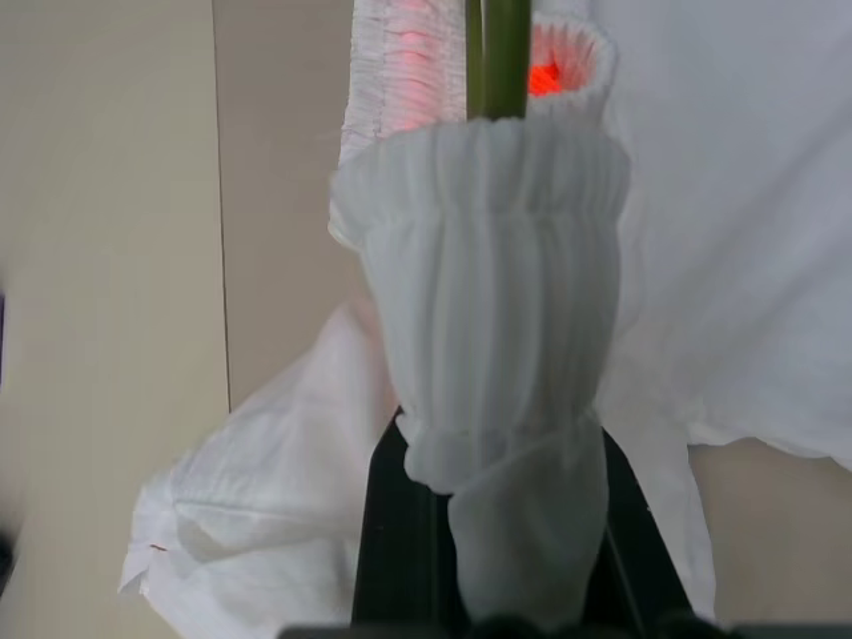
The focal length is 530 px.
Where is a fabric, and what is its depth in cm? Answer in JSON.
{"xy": [477, 222], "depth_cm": 5.9}
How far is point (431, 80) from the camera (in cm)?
10.8
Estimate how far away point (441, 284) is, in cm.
6.1
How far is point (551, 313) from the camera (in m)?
0.06
